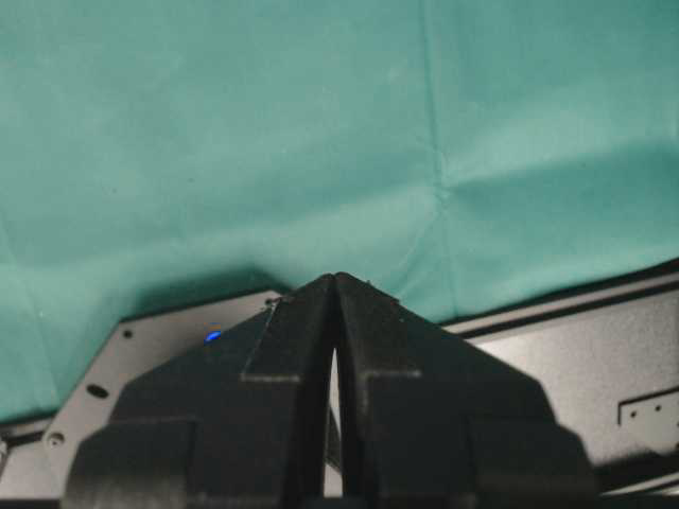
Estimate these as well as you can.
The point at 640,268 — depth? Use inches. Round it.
17

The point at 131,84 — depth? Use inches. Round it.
14

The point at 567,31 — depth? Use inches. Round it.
15

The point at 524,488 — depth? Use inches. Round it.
2

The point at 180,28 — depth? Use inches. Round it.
13

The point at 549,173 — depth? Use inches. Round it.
16

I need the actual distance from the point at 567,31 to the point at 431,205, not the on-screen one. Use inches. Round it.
5

